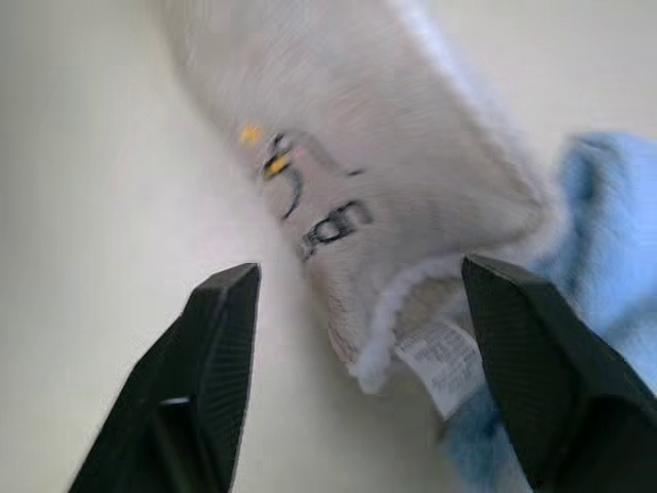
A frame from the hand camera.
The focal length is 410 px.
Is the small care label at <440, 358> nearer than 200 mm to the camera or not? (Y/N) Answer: Y
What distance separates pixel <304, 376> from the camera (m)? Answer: Approximately 0.136 m
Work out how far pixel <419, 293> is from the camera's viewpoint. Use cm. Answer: Approximately 12.9 cm
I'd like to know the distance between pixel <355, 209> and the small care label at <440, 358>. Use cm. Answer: Approximately 5.4 cm
